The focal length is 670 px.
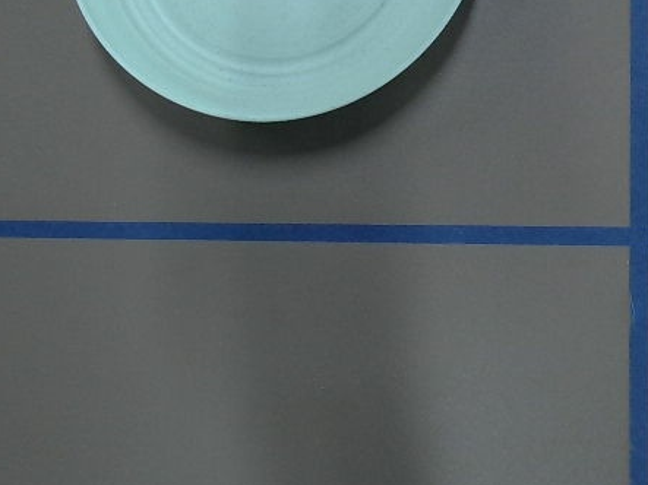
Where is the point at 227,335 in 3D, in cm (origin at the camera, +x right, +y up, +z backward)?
(-5.5, -5.2, -38.8)

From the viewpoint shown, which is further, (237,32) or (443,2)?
(237,32)

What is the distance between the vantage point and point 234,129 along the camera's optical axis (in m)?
0.383

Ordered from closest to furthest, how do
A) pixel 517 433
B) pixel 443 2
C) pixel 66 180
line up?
pixel 443 2
pixel 517 433
pixel 66 180

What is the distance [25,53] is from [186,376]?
0.701ft

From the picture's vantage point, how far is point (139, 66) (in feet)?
1.179

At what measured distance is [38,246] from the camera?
401 mm

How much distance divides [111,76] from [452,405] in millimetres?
270

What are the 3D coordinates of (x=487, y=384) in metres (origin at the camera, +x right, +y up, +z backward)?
(0.089, -0.077, -0.371)

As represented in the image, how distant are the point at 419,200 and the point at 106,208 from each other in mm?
181

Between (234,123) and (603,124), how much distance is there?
0.203 m

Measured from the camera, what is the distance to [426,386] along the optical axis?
37.5cm

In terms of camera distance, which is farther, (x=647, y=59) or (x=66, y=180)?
(x=66, y=180)

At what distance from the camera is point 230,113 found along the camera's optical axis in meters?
0.352

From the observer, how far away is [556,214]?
1.187 feet

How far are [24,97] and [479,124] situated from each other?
26.6 cm

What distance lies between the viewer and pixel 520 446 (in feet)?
1.214

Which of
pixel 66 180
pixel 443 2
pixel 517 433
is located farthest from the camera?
pixel 66 180

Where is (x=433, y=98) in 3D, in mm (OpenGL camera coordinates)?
(61, 80, -368)

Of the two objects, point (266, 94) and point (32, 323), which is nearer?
point (266, 94)

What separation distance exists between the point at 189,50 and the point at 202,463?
0.234m

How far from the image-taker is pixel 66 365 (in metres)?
0.402

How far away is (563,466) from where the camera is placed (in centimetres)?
36.7
